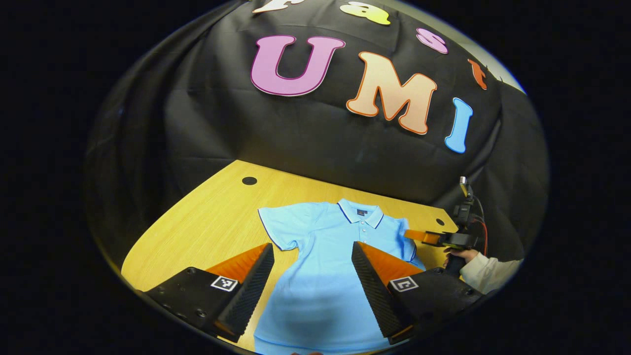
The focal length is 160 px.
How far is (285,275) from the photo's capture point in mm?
251

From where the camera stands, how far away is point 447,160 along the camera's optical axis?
1.698ft

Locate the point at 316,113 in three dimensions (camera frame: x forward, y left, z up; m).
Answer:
(0.487, -0.003, 0.259)

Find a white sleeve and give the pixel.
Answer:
(488, 273)

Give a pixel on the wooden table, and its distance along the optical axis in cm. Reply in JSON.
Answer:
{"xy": [207, 217], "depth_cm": 32.6}

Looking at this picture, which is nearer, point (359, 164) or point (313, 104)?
point (313, 104)

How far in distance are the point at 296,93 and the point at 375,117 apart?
0.927 ft

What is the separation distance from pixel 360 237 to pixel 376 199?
0.870 feet

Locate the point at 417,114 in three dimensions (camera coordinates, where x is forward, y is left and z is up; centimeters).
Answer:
(44.2, -37.5, 27.8)

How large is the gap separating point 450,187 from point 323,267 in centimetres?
74.9

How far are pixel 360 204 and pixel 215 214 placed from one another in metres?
0.445

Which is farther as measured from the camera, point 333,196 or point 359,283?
point 333,196

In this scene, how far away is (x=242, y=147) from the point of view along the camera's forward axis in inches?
22.63

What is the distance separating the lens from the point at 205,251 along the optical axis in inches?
9.53

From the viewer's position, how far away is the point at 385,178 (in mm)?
593

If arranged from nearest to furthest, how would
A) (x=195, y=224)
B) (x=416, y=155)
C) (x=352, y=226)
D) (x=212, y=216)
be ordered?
(x=195, y=224) → (x=212, y=216) → (x=352, y=226) → (x=416, y=155)

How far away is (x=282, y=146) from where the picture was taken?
563mm

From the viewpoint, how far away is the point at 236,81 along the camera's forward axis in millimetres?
416

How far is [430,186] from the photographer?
0.590 meters

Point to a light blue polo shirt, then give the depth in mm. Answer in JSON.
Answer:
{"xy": [320, 236], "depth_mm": 364}
